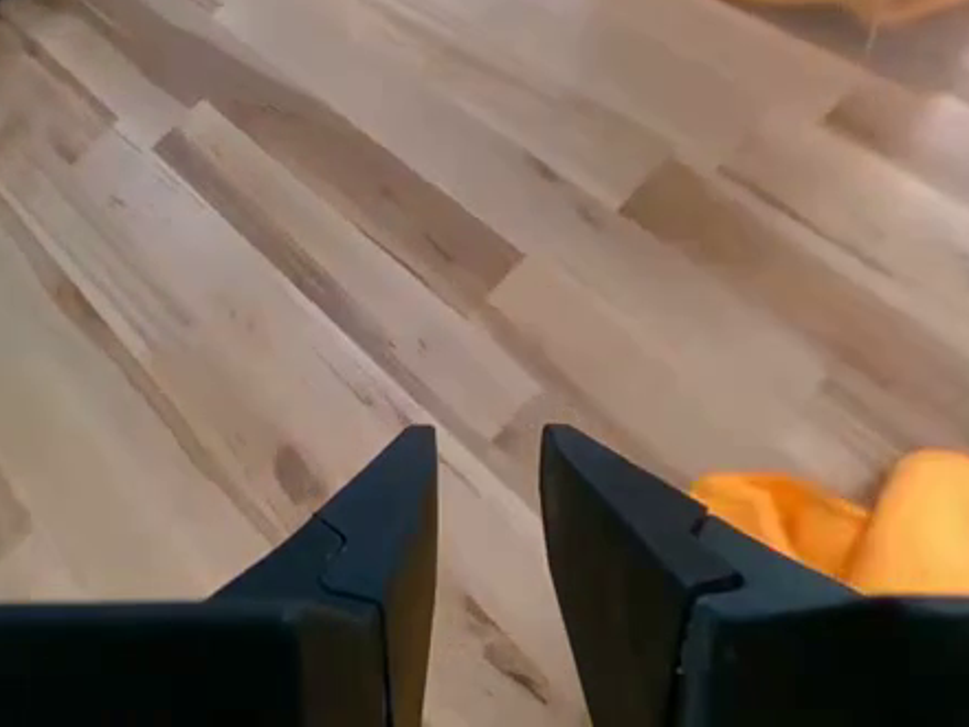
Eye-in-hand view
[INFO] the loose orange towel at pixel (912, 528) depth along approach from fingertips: 108mm
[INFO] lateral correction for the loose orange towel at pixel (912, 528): Right
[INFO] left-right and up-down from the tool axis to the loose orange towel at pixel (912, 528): Right by 155mm; down by 92mm
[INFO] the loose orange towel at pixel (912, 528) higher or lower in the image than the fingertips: Lower
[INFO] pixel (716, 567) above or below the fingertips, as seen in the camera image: Below
